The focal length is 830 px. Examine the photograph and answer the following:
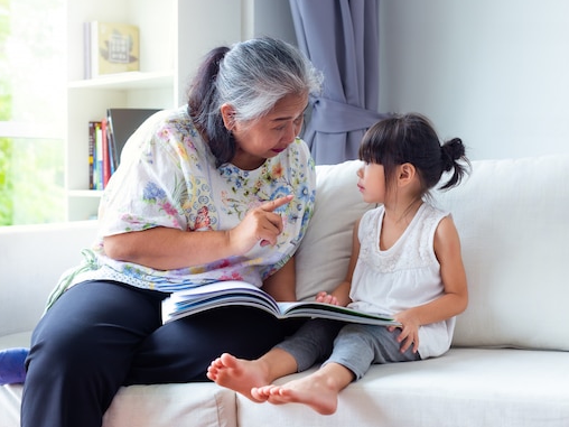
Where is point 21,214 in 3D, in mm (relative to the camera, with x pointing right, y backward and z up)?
(-960, -2994, -4)

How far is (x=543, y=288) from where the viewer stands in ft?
5.49

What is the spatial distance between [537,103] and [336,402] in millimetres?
1396

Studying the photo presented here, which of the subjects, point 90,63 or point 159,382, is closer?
point 159,382

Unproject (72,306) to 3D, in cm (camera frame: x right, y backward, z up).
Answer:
(-40, -154, -17)

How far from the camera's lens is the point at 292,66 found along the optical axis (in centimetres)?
162

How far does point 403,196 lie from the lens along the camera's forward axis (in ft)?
5.71

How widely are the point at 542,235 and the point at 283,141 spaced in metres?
0.56

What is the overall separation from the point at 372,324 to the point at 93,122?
1738mm

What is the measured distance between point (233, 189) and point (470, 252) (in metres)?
0.52

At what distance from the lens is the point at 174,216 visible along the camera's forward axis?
1646mm

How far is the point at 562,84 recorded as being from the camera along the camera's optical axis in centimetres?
234

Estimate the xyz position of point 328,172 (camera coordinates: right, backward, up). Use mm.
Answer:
(106, -1979, 99)

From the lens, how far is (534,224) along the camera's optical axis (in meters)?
1.71

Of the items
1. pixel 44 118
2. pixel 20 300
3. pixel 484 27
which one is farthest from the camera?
pixel 44 118

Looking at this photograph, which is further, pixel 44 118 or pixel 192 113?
pixel 44 118

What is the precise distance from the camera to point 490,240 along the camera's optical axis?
68.3 inches

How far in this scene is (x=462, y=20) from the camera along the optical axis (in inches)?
101

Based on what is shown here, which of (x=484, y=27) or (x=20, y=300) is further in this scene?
(x=484, y=27)

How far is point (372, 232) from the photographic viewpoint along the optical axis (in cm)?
177

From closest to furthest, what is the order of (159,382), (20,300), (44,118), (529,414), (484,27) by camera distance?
(529,414) → (159,382) → (20,300) → (484,27) → (44,118)

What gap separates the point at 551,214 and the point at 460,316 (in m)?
0.28

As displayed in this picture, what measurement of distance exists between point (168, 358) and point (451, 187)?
2.37 ft
